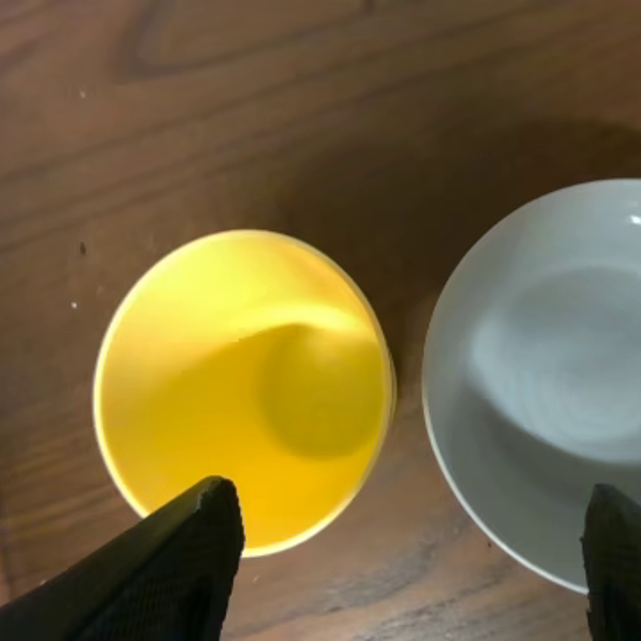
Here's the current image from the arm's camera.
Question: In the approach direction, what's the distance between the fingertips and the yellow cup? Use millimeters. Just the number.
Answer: 107

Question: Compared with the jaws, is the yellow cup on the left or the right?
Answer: left

